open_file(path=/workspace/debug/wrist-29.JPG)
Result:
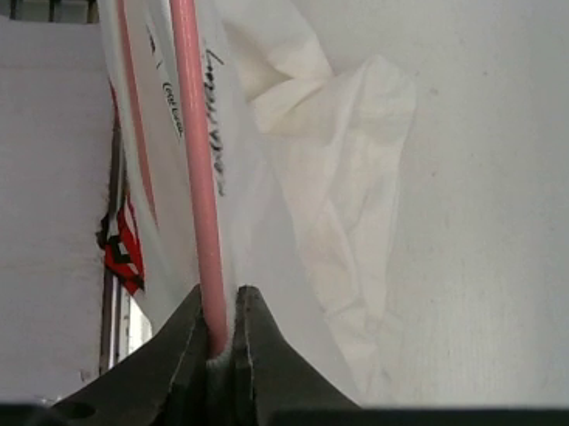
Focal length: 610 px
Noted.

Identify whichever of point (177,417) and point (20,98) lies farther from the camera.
point (20,98)
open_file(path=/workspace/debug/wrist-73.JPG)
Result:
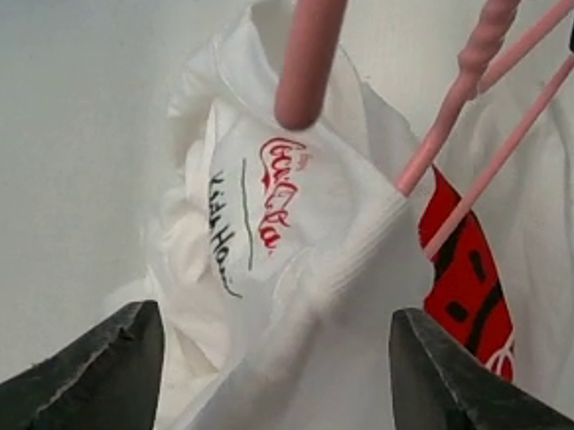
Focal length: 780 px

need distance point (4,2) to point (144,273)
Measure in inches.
8.5 inches
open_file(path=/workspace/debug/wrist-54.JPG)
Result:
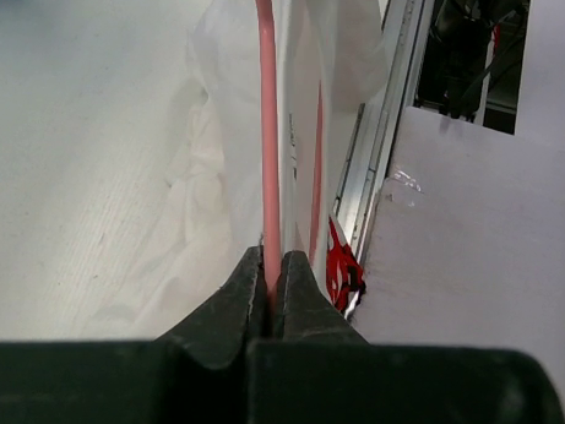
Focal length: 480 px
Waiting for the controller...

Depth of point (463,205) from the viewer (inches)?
19.1 inches
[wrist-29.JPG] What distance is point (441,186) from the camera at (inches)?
18.5 inches
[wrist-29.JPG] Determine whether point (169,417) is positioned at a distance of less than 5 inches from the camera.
yes
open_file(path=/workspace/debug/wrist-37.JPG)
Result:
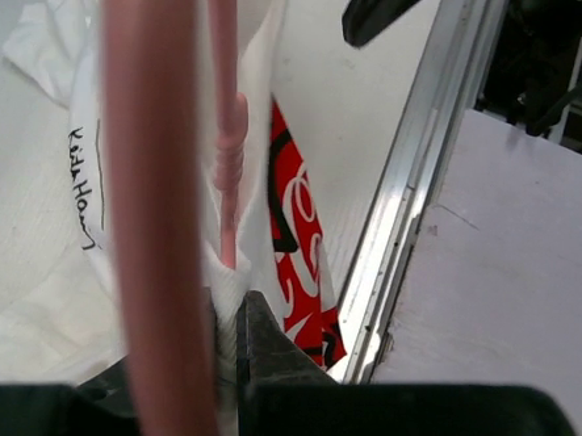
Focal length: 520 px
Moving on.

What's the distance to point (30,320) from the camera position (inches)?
14.4 inches
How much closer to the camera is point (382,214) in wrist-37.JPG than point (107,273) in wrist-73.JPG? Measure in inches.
3.1 inches
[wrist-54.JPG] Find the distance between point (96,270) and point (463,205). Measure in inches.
14.6 inches
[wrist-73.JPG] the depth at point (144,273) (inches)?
19.4 inches
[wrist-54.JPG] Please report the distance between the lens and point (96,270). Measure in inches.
18.3 inches
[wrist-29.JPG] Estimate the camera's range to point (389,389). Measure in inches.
17.2 inches
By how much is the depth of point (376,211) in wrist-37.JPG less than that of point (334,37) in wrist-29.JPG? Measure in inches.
2.5 inches
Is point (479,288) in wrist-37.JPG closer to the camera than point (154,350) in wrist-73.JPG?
no
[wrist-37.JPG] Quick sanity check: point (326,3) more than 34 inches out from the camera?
no
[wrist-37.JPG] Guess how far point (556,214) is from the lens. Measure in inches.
17.4 inches
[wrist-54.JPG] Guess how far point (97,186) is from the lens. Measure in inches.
19.4 inches
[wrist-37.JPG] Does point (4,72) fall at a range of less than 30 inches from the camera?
yes
